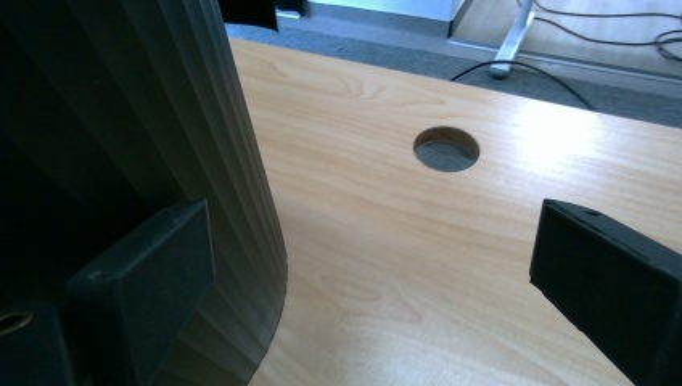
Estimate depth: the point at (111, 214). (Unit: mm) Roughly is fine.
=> 77 mm
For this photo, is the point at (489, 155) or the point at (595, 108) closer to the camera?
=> the point at (489, 155)
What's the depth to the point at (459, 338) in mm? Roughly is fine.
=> 182 mm
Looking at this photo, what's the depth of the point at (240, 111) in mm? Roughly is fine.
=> 124 mm
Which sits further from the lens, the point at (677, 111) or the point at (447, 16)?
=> the point at (447, 16)
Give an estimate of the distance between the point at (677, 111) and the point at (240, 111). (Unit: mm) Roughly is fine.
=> 1547 mm
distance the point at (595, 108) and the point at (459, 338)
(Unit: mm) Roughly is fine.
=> 1335 mm
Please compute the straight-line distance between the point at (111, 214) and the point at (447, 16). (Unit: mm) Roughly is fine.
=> 1651 mm
